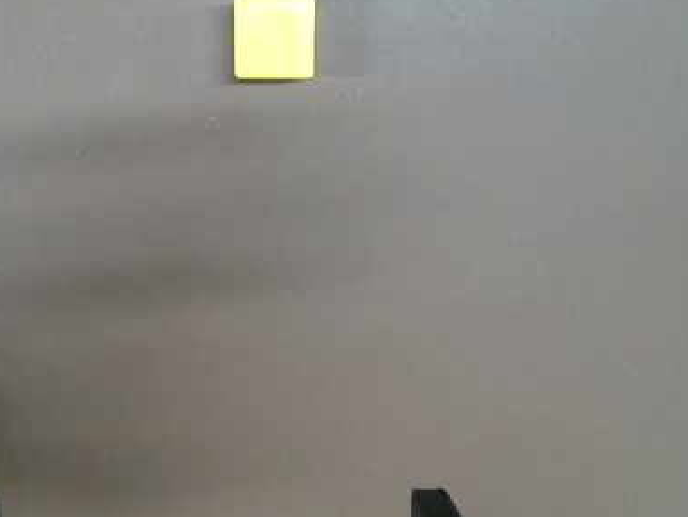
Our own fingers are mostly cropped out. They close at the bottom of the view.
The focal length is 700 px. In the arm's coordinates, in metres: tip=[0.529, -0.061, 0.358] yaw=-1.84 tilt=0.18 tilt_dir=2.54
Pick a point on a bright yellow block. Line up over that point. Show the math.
Bright yellow block: at (274, 26)
Spot straight below the gripper: (261, 194)
Error right in the image ≈ 0.011 m
Error up in the image ≈ 0.115 m
Image right, in the arm's axes = (cos(yaw), sin(yaw)) = (cos(-1.84), sin(-1.84)) = (-0.266, -0.964)
Image up, in the arm's axes = (-sin(yaw), cos(yaw)) = (0.964, -0.266)
Move = error right * image right + error up * image up = 0.011 * (-0.266, -0.964) + 0.115 * (0.964, -0.266) = (0.108, -0.041) m
Goal = tip + move = (0.529, -0.061) + (0.108, -0.041) = (0.637, -0.102) m
Length of the move = sqrt(0.108^2 + (-0.041)^2) = 0.116 m
Lined up before the move (within 0.02 m)? 0.116 >= 0.02, so no
